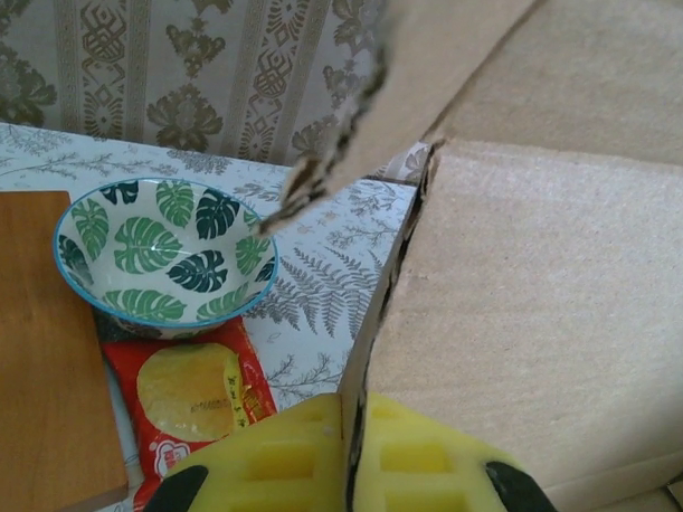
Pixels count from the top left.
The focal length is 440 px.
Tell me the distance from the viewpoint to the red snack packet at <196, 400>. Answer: It's about 22.3 cm away.
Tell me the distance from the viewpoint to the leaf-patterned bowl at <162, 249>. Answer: It's about 30.0 cm away.
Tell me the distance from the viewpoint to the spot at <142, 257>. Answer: It's about 28.9 cm away.
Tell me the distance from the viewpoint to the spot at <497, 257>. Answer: It's about 8.4 cm away.
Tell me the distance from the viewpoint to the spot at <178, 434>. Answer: It's about 20.8 cm away.
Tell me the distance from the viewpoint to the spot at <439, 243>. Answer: It's about 7.7 cm away.
